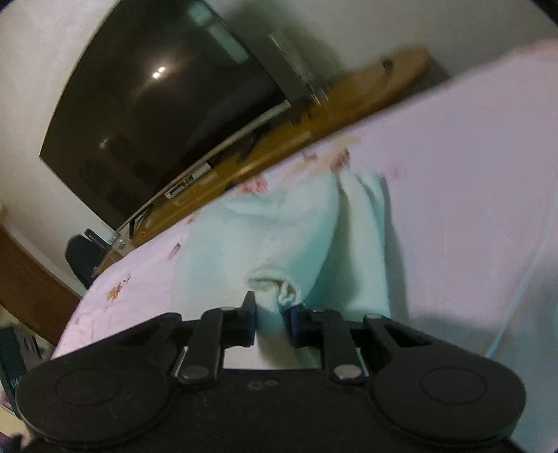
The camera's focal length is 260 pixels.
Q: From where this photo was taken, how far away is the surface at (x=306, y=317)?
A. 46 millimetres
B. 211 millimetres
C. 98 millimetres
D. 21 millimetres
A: C.
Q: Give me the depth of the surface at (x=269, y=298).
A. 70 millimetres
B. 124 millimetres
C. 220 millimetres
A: B.
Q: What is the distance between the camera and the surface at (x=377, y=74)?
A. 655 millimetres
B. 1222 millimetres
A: A.
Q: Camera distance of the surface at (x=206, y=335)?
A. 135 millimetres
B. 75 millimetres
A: B.
